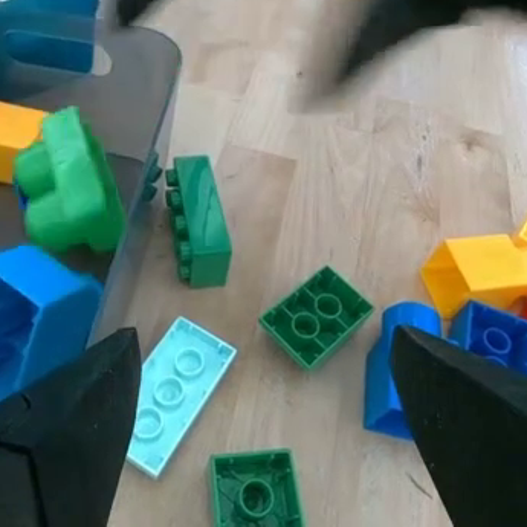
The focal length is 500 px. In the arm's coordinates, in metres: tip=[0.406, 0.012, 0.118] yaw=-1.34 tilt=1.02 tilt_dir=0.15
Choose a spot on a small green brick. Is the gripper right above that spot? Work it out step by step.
Small green brick: pixel (321, 313)
Spot straight below the gripper: (209, 474)
Error right in the image ≈ 0.051 m
Error up in the image ≈ 0.071 m
Image right, in the arm's axes = (cos(yaw), sin(yaw)) = (cos(-1.34), sin(-1.34)) = (0.229, -0.973)
Image up, in the arm's axes = (-sin(yaw), cos(yaw)) = (0.973, 0.229)
Move = error right × image right + error up × image up = 0.051 × (0.229, -0.973) + 0.071 × (0.973, 0.229) = (0.081, -0.033) m
Goal = tip + move = (0.406, 0.012) + (0.081, -0.033) = (0.487, -0.021) m
Distance to move = √(0.081² + (-0.033)²) = 0.087 m
Lined up (within 0.02 m)? 0.087 ≥ 0.02, so no
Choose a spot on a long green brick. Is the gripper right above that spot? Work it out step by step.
Long green brick: pixel (199, 222)
Spot straight below the gripper: (209, 474)
Error right in the image ≈ -0.010 m
Error up in the image ≈ 0.111 m
Image right, in the arm's axes = (cos(yaw), sin(yaw)) = (cos(-1.34), sin(-1.34)) = (0.229, -0.973)
Image up, in the arm's axes = (-sin(yaw), cos(yaw)) = (0.973, 0.229)
Move = error right × image right + error up × image up = -0.010 × (0.229, -0.973) + 0.111 × (0.973, 0.229) = (0.106, 0.035) m
Goal = tip + move = (0.406, 0.012) + (0.106, 0.035) = (0.512, 0.047) m
Distance to move = √(0.106² + 0.035²) = 0.112 m
Lined up (within 0.02 m)? 0.112 ≥ 0.02, so no
